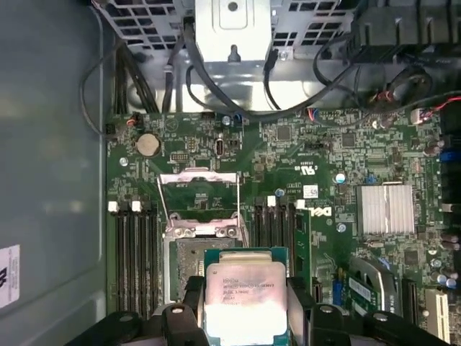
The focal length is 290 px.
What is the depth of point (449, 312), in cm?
24.4
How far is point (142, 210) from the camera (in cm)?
24.9
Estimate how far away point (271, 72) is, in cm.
27.4
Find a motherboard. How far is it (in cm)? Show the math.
Location: (343, 196)
Endpoints: (107, 225), (443, 225)
Size in the image = 443 - 107 = 336 px
Actual size: about 29.9 cm
Distance from the camera = focal length * actual size / size in the image = 290 * 29.9 / 336 = 25.8 cm
